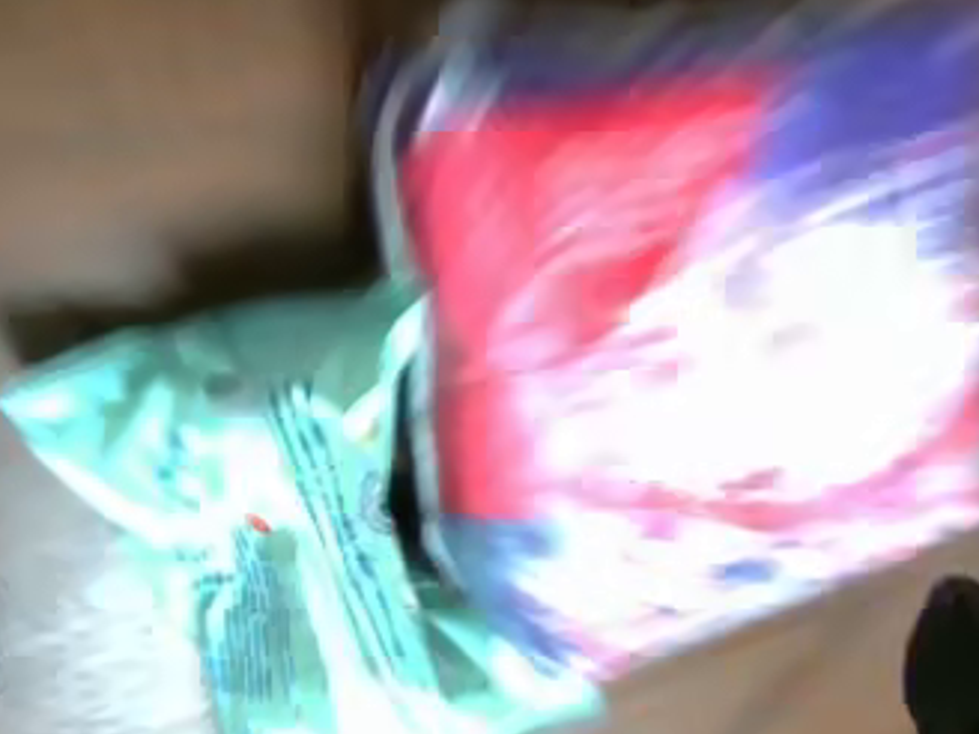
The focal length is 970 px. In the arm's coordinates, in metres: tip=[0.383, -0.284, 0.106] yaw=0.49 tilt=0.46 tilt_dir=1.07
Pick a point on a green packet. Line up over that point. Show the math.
Green packet: at (210, 422)
Going straight down, the gripper lands at: (253, 383)
Error right in the picture ≈ -0.007 m
Error up in the picture ≈ -0.007 m
Picture right, in the arm's axes = (cos(yaw), sin(yaw)) = (cos(0.49), sin(0.49)) = (0.882, 0.471)
Picture up, in the arm's axes = (-sin(yaw), cos(yaw)) = (-0.471, 0.882)
Move = error right × picture right + error up × picture up = -0.007 × (0.882, 0.471) + (-0.007) × (-0.471, 0.882) = (-0.003, -0.009) m
Goal = tip + move = (0.383, -0.284) + (-0.003, -0.009) = (0.380, -0.293) m
Length of the move = √((-0.003)² + (-0.009)²) = 0.009 m
Already lined up (within 0.02 m)? 0.009 < 0.02, so yes
